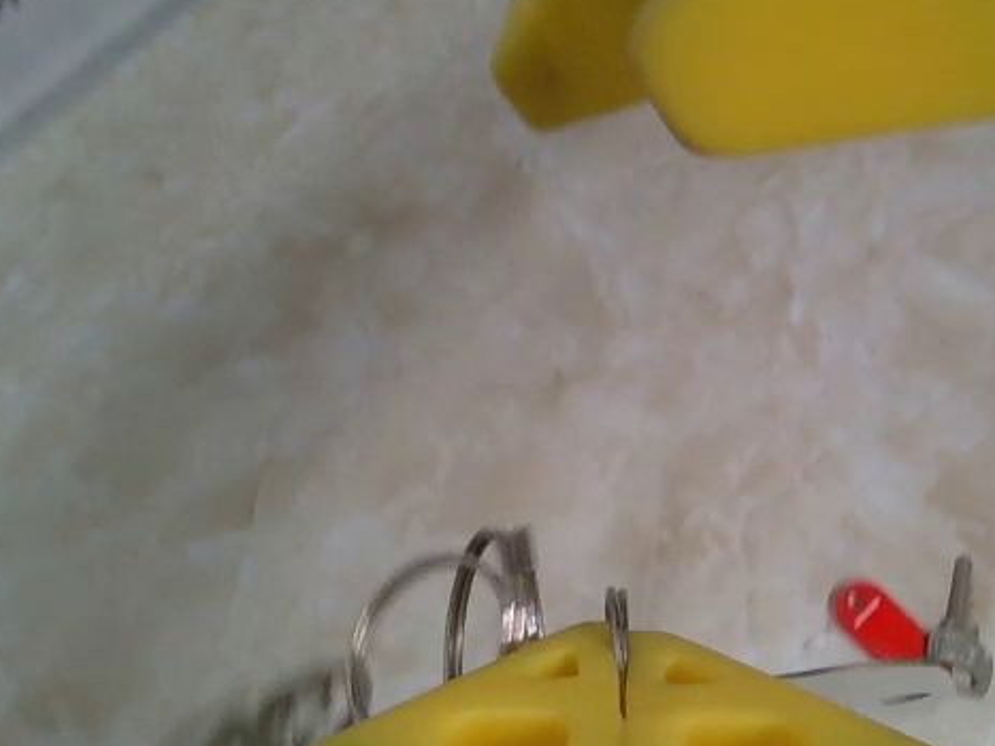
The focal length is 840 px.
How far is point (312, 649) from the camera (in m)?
0.318
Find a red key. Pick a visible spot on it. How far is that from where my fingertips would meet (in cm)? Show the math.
Where the fingertips would meet: pixel (625, 673), depth ≈ 9.4 cm
Red key: pixel (868, 610), depth ≈ 31.6 cm
Forward = object depth - fingertip depth = 31.6 - 9.4 = 22.2 cm
Right of the fingertips ≈ 9.4 cm
Down from the fingertips ≈ 5.8 cm
Straight-line distance = sqrt(forward^2 + right^2 + down^2) = sqrt(22.2^2 + 9.4^2 + 5.8^2) = 24.8 cm
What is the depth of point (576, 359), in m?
0.384
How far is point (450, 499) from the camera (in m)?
0.349
